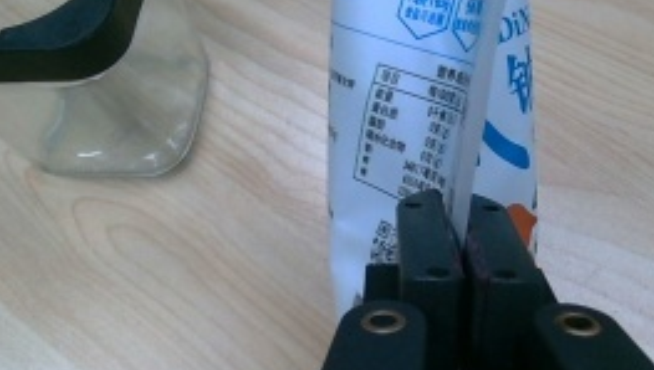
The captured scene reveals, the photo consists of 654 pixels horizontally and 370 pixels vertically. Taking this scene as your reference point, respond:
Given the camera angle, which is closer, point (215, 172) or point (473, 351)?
point (473, 351)

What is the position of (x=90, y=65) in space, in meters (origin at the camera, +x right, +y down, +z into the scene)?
(-0.071, -0.036, 0.178)

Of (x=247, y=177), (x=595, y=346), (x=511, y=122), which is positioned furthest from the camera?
(x=247, y=177)

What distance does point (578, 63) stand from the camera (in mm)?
242

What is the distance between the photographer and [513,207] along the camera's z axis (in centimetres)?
12.9

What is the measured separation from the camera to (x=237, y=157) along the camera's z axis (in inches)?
9.49

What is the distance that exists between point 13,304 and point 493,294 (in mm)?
208

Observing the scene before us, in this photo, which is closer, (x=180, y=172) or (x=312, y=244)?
(x=312, y=244)

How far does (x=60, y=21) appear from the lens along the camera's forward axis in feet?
0.57

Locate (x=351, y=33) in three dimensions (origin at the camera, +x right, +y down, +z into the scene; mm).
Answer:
(6, -34, 123)

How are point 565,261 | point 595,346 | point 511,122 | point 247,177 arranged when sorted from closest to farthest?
point 595,346
point 511,122
point 565,261
point 247,177

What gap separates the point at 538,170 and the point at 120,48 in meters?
0.16

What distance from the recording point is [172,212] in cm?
23.2

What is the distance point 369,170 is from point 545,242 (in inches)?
4.34

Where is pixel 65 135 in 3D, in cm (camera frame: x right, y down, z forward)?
(-9.6, -1.8, 21.6)

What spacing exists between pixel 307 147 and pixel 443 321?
167mm

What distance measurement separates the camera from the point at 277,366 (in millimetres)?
196

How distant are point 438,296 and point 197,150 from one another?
186 millimetres

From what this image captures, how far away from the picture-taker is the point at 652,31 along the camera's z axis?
245 mm

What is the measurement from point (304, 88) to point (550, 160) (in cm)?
11.5

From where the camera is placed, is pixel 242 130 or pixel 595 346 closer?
pixel 595 346

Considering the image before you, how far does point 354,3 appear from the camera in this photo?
0.12 metres

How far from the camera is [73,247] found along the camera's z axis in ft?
0.76
